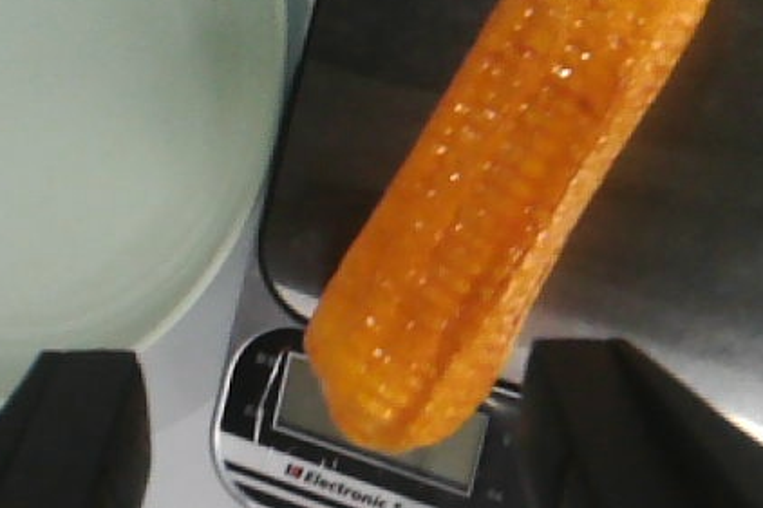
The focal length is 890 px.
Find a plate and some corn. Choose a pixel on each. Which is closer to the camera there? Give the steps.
Plate: pixel (15, 37), depth ~ 28.4 cm
Corn: pixel (423, 306), depth ~ 17.5 cm
Compare the depths: 17.5 < 28.4
Closer to the camera: corn
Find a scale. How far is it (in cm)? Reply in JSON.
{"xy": [729, 244], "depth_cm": 19.8}
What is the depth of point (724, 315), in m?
0.20
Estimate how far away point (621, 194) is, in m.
0.20
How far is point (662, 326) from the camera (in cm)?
20.1
